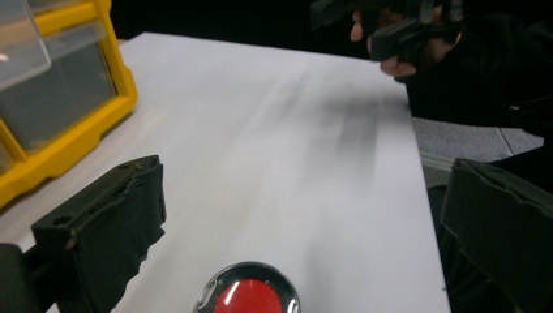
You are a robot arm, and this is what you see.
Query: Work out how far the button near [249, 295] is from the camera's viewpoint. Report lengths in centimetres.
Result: It's roughly 17.3cm from the lens.
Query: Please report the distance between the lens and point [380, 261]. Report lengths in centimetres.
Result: Estimated at 20.4cm.
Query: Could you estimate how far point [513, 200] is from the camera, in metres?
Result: Roughly 0.066m from the viewpoint.
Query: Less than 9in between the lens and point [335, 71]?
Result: No
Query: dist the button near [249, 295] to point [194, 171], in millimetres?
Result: Roughly 133mm.
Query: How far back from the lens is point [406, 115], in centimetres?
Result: I'd say 35.9cm.
